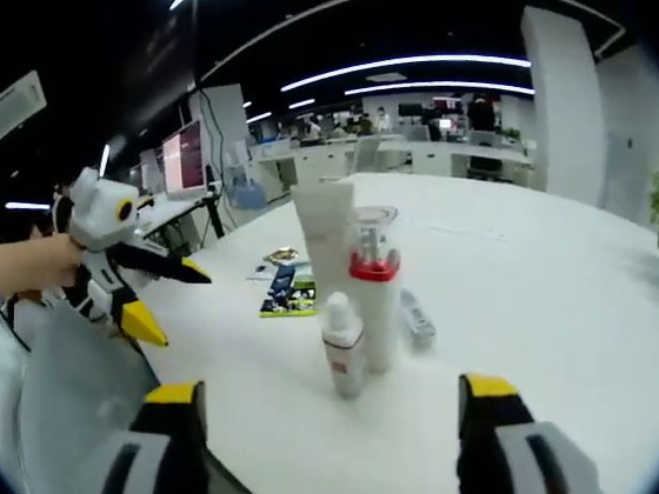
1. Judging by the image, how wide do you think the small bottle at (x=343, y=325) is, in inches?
My estimate is 1.2 inches.
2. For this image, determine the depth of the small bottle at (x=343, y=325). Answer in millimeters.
Around 178 millimeters.
